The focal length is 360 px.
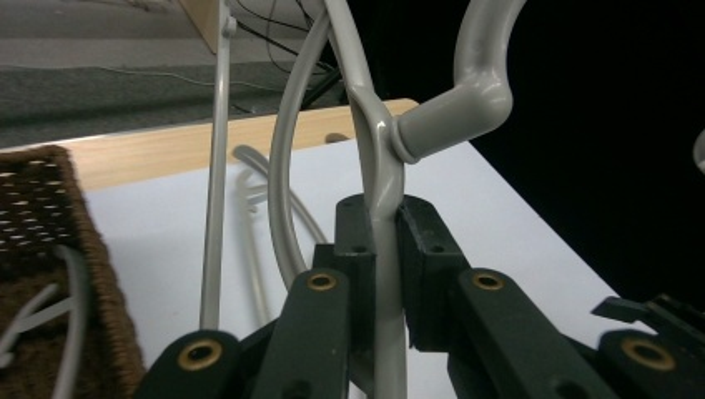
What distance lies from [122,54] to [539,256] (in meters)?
1.688

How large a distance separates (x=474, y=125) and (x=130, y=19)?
6.613 feet

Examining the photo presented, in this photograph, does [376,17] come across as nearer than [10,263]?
No

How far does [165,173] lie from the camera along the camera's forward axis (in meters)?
0.440

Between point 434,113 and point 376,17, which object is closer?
point 434,113

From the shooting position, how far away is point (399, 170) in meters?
0.114

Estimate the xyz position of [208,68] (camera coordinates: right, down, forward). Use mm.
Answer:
(-640, -582, 1597)

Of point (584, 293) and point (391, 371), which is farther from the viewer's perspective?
point (584, 293)

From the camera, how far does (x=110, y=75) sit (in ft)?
4.530

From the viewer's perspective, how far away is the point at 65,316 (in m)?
0.290

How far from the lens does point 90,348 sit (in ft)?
0.932

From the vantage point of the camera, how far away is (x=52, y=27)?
4.688 ft

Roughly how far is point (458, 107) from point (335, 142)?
0.499 metres

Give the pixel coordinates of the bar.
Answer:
(384, 250)

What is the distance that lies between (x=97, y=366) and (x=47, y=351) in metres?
0.038

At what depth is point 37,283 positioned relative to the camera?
29.9cm

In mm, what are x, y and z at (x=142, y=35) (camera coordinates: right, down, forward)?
(-930, -725, 1581)

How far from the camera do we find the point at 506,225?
0.573 m
